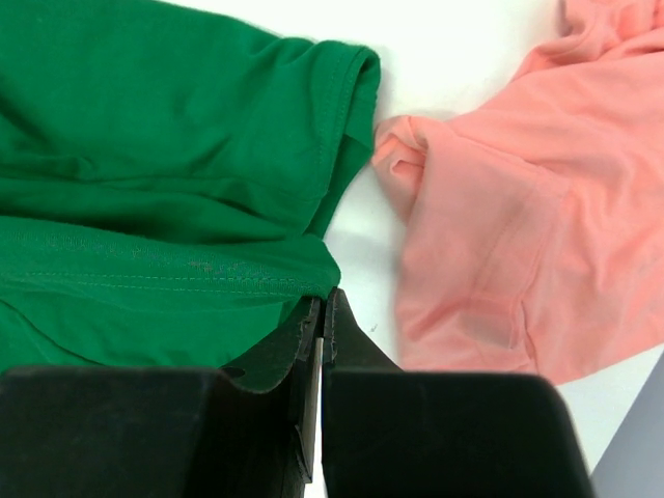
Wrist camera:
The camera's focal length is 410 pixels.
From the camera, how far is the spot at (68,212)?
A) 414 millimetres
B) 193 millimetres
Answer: B
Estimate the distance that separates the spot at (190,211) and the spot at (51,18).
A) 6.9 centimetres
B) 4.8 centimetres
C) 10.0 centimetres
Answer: C
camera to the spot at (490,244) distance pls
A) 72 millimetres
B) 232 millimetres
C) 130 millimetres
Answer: B
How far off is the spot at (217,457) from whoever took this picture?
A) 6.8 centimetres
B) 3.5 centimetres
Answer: B
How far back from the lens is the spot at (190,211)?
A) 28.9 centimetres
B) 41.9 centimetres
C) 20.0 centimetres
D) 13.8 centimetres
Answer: C
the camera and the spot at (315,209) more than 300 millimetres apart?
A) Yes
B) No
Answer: B
